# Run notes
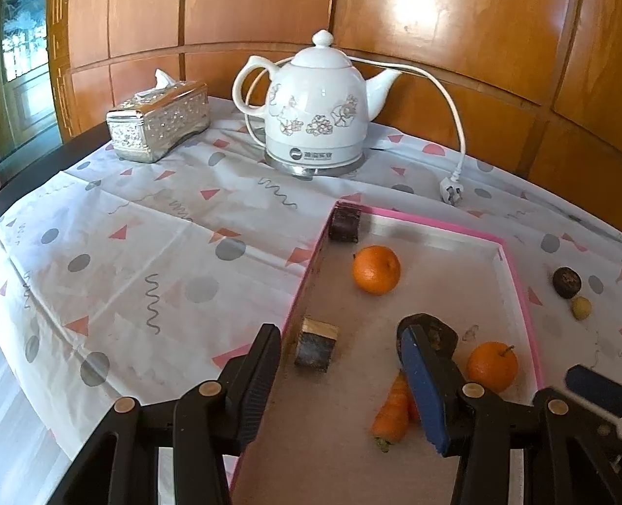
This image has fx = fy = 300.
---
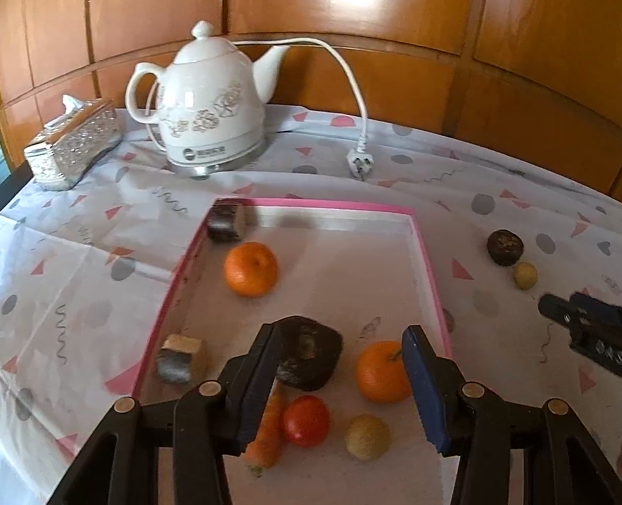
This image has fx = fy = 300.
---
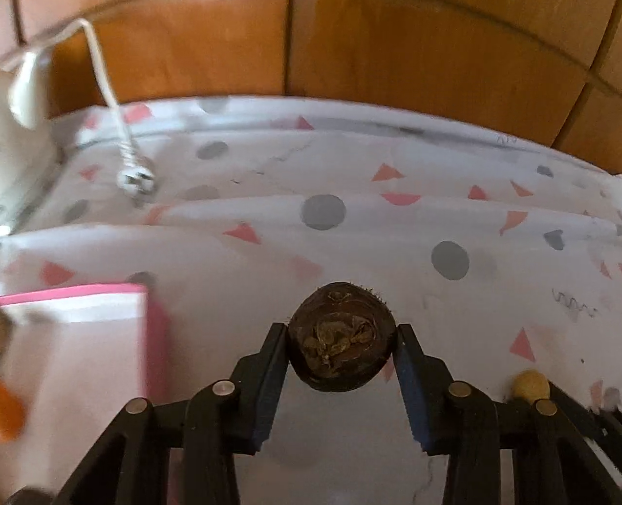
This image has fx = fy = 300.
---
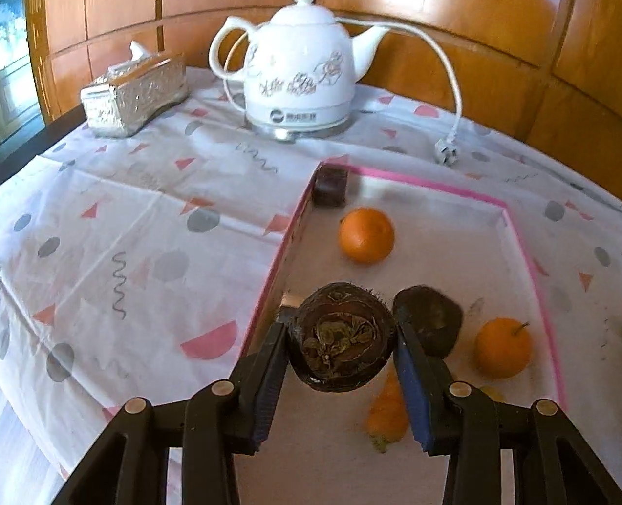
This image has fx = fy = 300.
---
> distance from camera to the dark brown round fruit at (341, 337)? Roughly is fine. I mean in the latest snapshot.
approx. 103 mm
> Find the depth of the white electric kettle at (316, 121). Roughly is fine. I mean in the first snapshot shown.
approx. 347 mm
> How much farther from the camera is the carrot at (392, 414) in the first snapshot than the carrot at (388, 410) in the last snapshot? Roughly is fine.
25 mm
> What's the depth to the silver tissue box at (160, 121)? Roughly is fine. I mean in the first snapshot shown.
approx. 410 mm
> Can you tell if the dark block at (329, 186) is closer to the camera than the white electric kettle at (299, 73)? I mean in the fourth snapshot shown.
yes
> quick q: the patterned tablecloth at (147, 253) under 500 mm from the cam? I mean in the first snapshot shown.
yes
